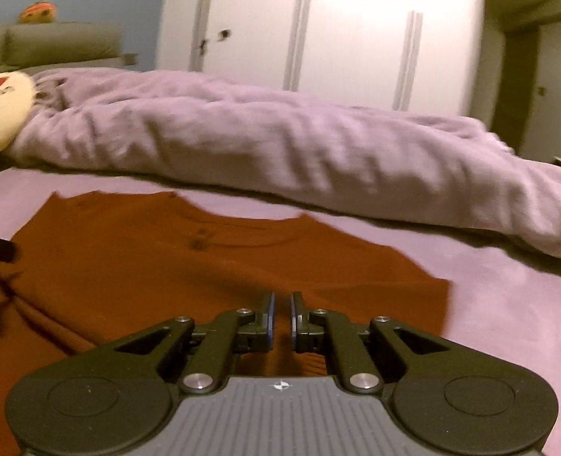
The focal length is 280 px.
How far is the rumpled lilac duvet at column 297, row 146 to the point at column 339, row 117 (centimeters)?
roughly 10.0 cm
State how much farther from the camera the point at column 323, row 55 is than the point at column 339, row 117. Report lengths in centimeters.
Something like 134.7 cm.
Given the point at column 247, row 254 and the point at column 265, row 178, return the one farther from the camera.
Looks like the point at column 265, row 178.
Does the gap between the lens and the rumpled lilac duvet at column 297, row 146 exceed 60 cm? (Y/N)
N
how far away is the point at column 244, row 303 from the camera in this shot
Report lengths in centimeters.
It's about 20.2 cm away.
